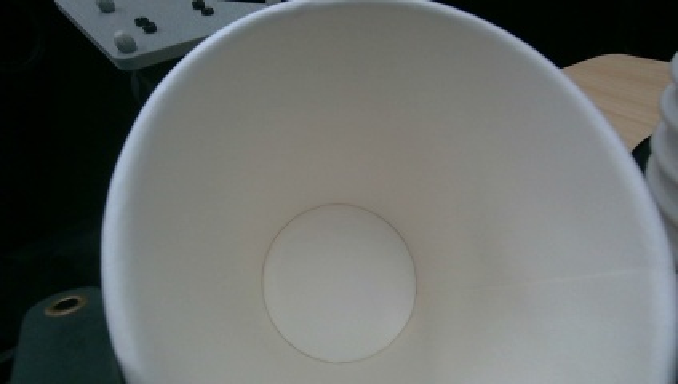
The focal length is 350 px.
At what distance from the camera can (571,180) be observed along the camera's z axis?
68 millimetres

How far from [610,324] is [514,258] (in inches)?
0.86

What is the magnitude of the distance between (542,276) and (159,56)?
0.14 meters

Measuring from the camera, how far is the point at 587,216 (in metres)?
0.07

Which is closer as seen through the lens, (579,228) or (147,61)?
(579,228)

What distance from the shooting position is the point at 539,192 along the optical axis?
74mm

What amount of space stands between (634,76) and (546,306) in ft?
1.73

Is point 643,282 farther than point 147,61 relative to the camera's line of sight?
No

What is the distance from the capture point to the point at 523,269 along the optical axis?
7.8 centimetres

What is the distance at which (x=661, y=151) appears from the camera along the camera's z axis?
0.11 metres

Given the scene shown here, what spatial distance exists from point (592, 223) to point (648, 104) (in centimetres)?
44.2

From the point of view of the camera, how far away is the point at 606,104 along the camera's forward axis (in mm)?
403

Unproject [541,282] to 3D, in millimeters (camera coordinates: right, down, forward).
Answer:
(44, 20, 75)

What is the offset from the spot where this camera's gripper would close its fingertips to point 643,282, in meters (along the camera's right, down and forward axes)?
(0.043, 0.009, -0.054)

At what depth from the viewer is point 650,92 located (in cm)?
40.2

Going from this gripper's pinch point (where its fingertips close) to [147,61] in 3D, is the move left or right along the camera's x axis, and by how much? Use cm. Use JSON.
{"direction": "left", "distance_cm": 7.7}

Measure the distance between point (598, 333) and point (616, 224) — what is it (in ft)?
0.07

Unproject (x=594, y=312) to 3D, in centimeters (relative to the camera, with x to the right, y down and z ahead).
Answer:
(4.8, 2.3, 6.4)

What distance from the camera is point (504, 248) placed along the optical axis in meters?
0.08

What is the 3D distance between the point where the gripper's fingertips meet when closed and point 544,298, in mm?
55

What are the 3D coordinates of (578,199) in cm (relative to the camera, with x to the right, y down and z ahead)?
(4.7, 0.2, 6.8)

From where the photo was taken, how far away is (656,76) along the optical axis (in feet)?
1.40
